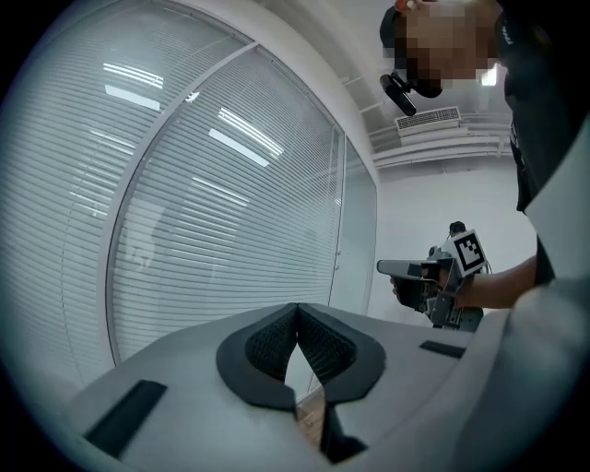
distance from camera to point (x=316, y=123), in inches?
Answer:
35.8in
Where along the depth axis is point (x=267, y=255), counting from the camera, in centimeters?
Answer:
61.2cm
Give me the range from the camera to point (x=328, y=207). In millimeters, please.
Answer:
956mm
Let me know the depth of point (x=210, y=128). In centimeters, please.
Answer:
41.2cm
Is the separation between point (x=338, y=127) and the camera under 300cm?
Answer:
yep
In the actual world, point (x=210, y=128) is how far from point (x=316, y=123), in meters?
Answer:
0.833m
